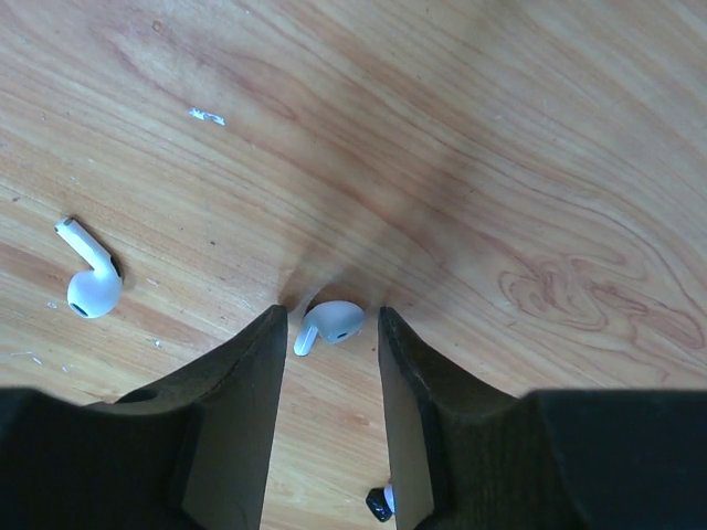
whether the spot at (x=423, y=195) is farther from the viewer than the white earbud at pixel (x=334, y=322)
no

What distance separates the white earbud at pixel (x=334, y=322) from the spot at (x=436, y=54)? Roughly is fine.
9 cm

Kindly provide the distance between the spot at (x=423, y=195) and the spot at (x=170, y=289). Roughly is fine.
9 cm

